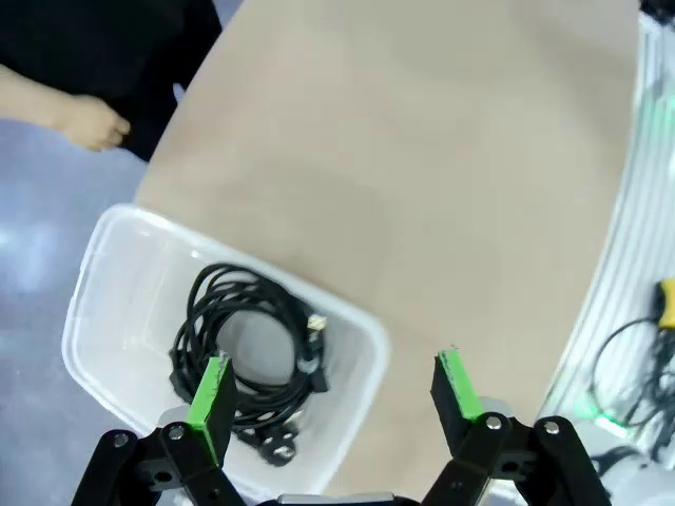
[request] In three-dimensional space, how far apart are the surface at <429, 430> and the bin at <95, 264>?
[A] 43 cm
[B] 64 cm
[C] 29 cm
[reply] A
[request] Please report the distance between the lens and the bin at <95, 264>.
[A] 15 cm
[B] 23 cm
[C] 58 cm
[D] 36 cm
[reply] D
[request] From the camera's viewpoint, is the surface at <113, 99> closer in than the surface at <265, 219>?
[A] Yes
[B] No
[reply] B
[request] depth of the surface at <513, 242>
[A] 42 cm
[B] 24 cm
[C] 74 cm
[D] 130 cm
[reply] A
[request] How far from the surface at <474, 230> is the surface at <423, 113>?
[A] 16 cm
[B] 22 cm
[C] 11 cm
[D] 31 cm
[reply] A
